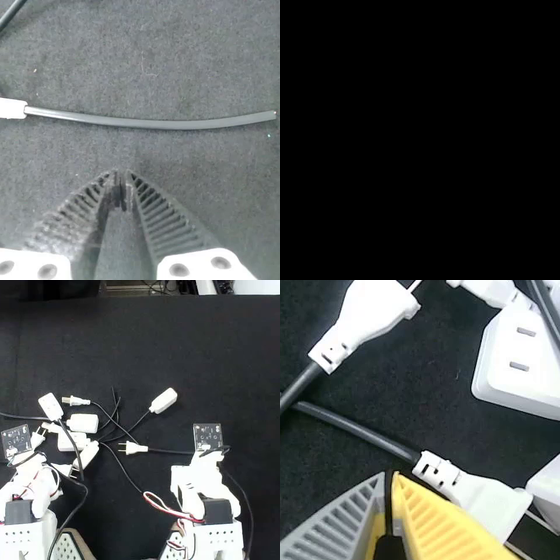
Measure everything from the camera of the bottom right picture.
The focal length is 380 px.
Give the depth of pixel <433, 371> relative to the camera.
13.6 cm
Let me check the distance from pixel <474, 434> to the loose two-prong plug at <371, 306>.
5.6 cm
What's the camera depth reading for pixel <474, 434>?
13.7 cm
